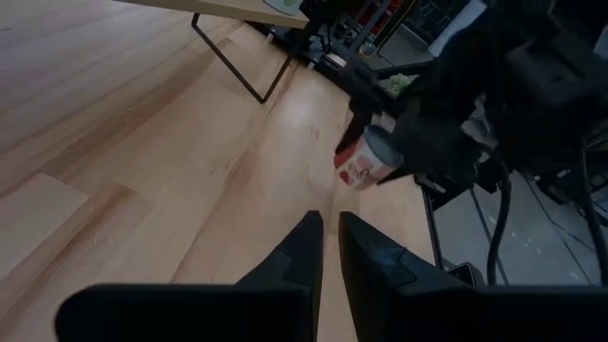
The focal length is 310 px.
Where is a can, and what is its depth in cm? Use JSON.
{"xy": [368, 161], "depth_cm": 34.1}
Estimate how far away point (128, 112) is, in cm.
33.7
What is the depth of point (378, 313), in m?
0.067
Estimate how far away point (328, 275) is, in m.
0.349
